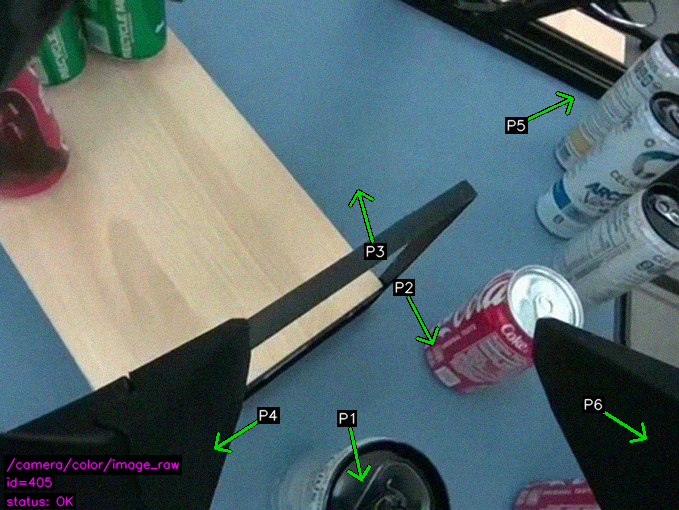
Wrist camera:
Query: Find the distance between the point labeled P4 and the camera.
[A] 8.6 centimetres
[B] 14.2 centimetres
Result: A
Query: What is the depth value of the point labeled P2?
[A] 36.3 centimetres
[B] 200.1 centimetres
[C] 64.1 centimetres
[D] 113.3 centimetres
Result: A
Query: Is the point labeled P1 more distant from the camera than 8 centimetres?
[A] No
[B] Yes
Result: B
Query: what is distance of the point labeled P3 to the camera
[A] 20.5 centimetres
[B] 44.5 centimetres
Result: B
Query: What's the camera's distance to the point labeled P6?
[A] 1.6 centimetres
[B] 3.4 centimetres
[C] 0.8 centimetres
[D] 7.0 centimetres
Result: D
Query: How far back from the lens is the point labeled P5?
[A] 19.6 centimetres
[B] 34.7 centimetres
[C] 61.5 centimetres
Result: C
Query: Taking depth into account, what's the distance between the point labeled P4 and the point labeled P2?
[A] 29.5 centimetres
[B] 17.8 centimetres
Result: A
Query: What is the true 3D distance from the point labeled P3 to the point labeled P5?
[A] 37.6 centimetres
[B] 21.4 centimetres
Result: A
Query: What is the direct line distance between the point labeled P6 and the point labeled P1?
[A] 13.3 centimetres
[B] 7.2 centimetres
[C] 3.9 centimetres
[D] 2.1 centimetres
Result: A
